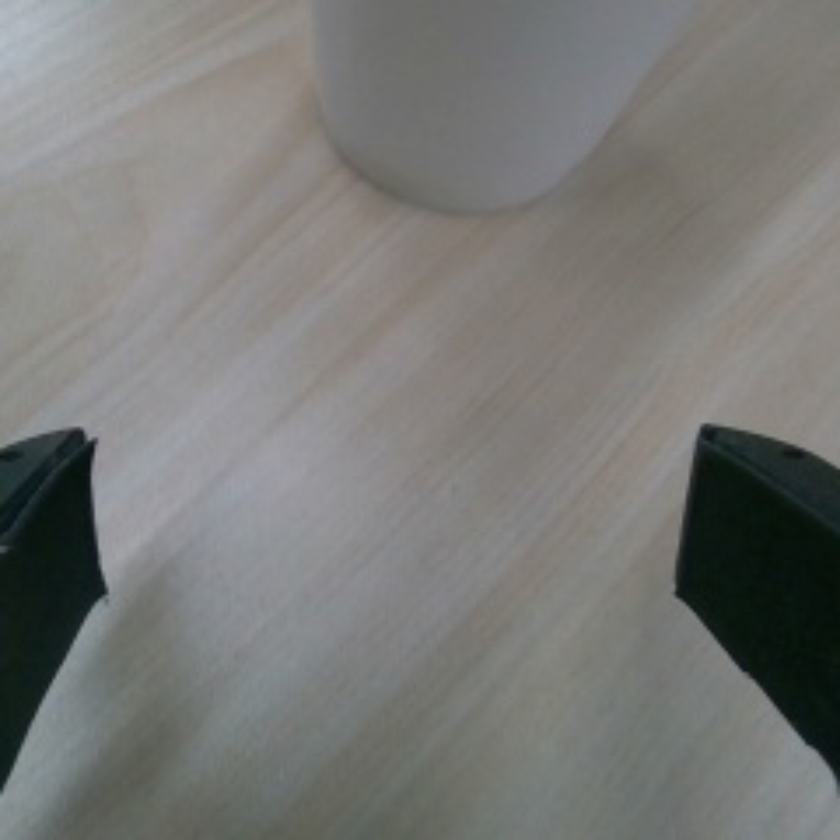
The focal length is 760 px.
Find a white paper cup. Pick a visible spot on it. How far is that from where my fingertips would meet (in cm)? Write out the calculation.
Where the fingertips would meet: at (380, 470), depth: about 11.4 cm
White paper cup: at (477, 89), depth: about 12.5 cm
Ahead = object depth - fingertip depth = 12.5 - 11.4 = 1.1 cm
Right of the fingertips: about 1.7 cm
Down from the fingertips: about -6.2 cm
Straight-line distance = sqrt(ahead^2 + right^2 + down^2) = sqrt(1.1^2 + 1.7^2 + (-6.2)^2) = 6.5 cm
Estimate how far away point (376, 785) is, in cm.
11.6
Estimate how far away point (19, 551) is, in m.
0.075
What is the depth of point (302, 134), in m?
0.164
